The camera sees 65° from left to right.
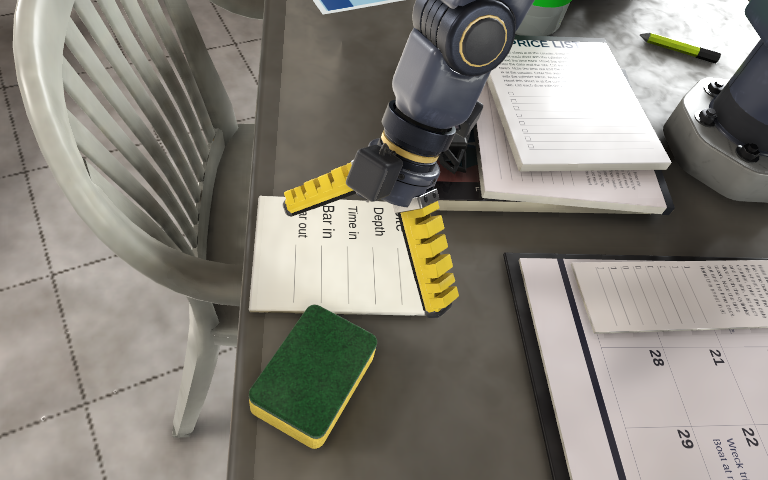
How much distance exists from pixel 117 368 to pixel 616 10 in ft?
3.653

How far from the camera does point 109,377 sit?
3.988 ft

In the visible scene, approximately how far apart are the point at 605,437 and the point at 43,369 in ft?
3.671

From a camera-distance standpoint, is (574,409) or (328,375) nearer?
(328,375)

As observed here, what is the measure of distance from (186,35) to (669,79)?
67.9 centimetres

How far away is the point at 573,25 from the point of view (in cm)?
84.8

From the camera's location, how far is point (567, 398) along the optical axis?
19.92 inches

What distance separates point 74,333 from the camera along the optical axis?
1.259 metres

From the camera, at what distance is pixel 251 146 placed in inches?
41.61

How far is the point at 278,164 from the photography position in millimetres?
624

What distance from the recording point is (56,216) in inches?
55.79

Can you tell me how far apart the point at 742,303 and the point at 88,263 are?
126.7cm

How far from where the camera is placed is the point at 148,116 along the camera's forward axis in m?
0.773

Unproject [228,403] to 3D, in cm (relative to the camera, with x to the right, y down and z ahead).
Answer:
(-31.1, 32.8, 121.8)

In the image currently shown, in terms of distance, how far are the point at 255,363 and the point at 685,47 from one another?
71.9 cm

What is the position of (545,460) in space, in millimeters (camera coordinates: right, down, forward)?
(128, 175, 482)

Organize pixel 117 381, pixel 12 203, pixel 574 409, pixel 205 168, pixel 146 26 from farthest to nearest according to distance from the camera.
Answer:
pixel 12 203
pixel 117 381
pixel 205 168
pixel 146 26
pixel 574 409

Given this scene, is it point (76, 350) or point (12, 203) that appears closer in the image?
point (76, 350)

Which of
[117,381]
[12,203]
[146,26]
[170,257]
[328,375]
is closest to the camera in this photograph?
[328,375]

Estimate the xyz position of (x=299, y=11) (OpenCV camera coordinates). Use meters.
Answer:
(-0.108, -0.293, 0.780)

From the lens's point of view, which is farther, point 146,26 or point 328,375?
point 146,26

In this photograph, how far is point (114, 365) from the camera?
4.039 feet

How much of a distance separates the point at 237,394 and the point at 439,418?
16.2cm
